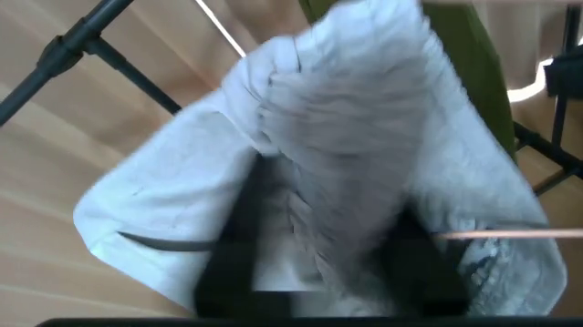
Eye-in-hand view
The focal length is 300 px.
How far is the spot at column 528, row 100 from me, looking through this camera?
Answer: 113.0 cm
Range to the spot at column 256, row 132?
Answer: 9.2 cm
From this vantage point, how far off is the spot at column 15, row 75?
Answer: 55.8 cm
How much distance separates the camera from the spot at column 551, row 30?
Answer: 93.8 cm
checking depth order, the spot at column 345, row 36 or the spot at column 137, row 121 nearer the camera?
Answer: the spot at column 345, row 36
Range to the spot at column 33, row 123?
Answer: 63.4 cm
